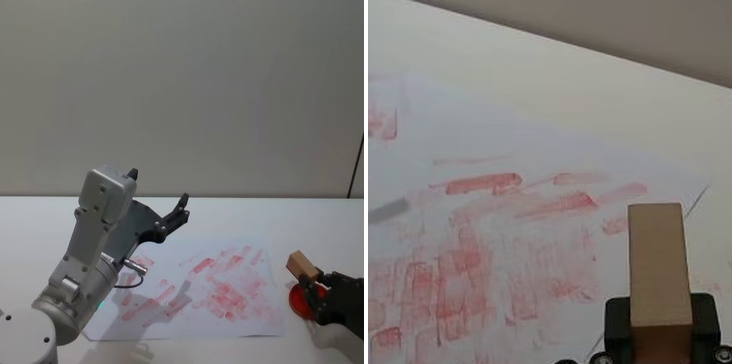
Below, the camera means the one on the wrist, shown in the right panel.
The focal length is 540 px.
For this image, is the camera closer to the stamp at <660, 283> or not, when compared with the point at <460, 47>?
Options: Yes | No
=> Yes
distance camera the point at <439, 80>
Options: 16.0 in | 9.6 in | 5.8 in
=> 16.0 in
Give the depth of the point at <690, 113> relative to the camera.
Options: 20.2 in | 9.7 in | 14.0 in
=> 14.0 in
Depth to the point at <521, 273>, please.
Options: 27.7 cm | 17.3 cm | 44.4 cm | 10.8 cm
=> 27.7 cm
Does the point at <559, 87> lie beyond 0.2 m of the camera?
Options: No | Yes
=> Yes
